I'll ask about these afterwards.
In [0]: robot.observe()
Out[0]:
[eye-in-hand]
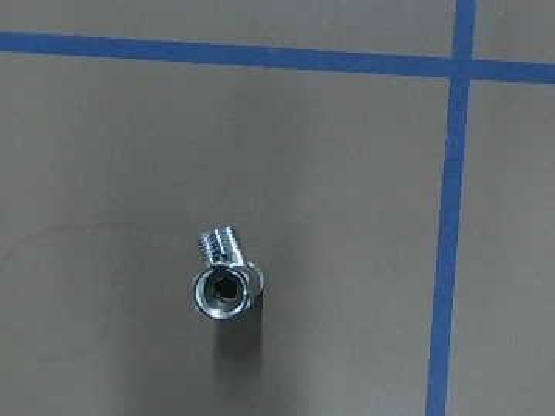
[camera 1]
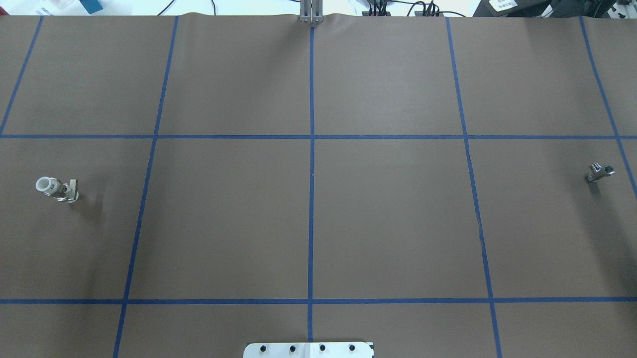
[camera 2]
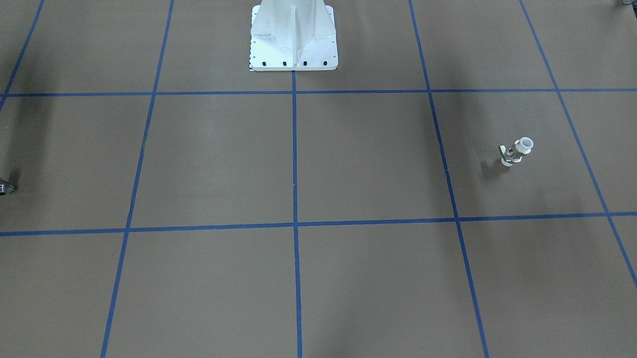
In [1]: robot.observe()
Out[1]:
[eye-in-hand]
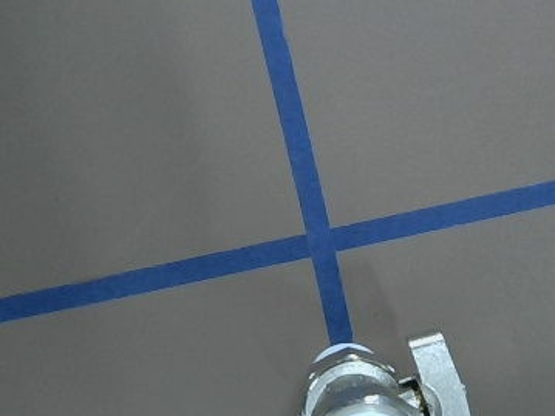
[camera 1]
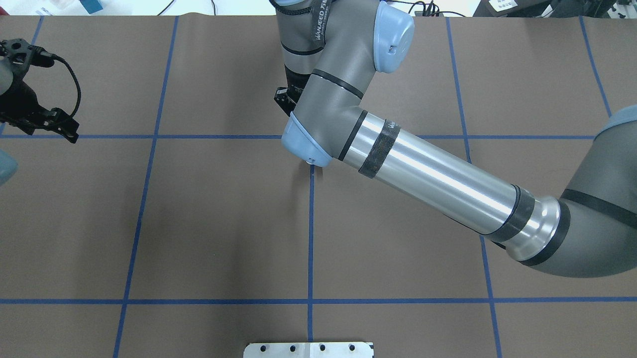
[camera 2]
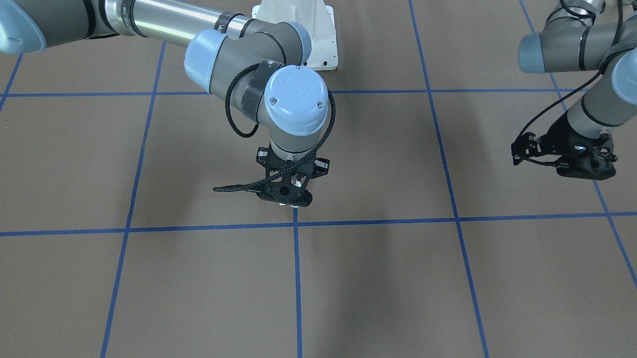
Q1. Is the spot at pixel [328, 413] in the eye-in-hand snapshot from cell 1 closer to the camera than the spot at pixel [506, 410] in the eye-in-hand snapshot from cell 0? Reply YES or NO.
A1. YES

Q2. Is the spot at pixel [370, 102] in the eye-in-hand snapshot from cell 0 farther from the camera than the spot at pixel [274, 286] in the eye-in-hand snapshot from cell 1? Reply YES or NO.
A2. YES

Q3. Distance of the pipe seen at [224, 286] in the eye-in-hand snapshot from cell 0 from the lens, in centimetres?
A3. 32.8 cm

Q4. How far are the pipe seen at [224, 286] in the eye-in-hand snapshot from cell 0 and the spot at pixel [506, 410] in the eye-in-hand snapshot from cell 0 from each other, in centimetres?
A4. 15.7 cm

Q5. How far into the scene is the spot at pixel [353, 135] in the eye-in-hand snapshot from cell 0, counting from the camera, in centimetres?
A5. 36.5 cm

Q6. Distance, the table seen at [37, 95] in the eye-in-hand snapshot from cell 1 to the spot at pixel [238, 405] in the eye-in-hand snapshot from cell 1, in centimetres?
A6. 15.1 cm

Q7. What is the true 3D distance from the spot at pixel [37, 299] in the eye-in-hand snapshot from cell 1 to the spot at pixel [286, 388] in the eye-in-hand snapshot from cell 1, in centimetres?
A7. 10.9 cm

